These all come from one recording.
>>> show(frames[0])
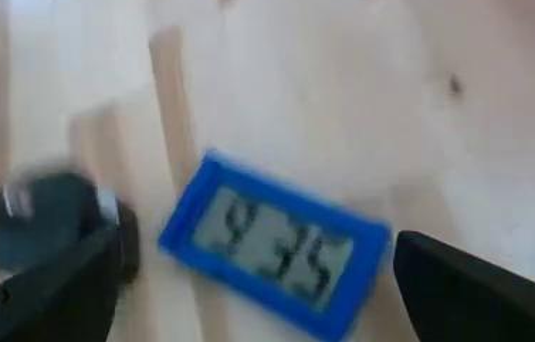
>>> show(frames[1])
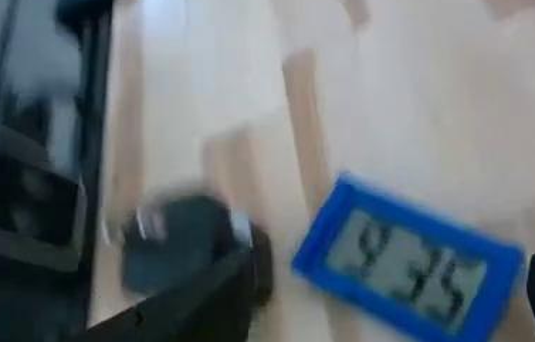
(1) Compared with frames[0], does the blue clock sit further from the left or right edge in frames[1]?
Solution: Left
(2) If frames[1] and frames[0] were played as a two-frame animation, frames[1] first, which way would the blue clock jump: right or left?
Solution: Left
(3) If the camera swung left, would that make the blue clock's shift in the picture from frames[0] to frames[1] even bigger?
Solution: Yes
